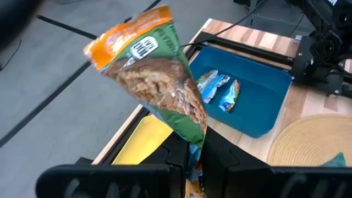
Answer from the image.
The point at (273, 60) is how far from the camera? Round it.
=> Roughly 57cm from the viewpoint.
The orange-and-green wrapped granola bar at (157, 77) is how far from the camera? Round it.
=> Roughly 8cm from the viewpoint.
The point at (277, 101) is how far from the camera? Round it.
=> Roughly 47cm from the viewpoint.
The point at (40, 22) is how far from the camera? Round it.
=> Roughly 246cm from the viewpoint.
